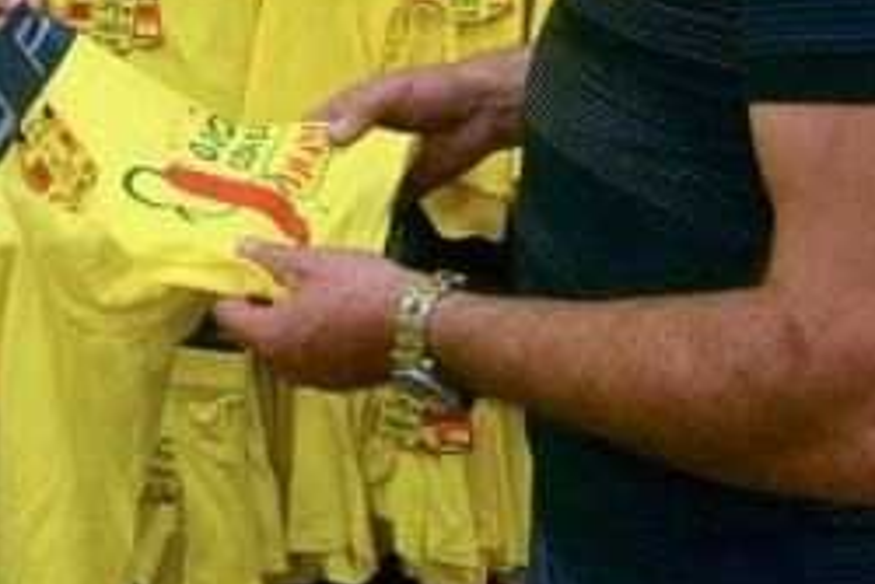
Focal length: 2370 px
Between the yellow boxer briefs at pixel (78,285) and the wristwatch at pixel (421,354), how far is it? Round it. Don't use digits.
Eighteen centimetres
What's the depth to the yellow boxer briefs at pixel (78,285)? Round it. Don't use digits.
One hundred twenty-four centimetres
Report the point-to-point distance between the spot at pixel (869,159) and the spot at pixel (36,466). Round it. Don't use digits.
Forty-eight centimetres
Is the spot at pixel (834,330) set back farther from the camera than the spot at pixel (36,466)?
No
depth from camera for the wristwatch
Round it. Don't use digits.
One hundred twenty-two centimetres
